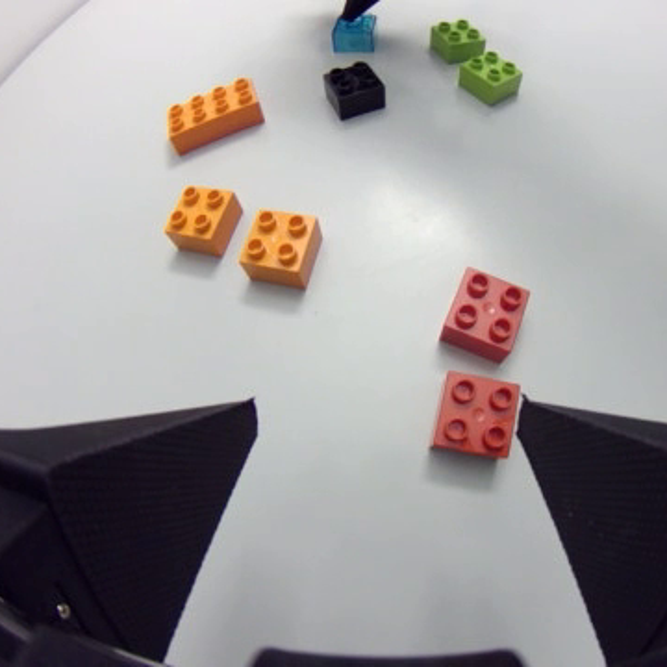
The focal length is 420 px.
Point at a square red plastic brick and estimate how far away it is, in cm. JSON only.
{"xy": [475, 419], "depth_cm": 16.0}
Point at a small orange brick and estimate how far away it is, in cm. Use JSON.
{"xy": [201, 225], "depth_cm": 20.1}
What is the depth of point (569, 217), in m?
0.220
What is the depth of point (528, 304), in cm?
20.0
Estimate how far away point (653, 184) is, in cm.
23.1
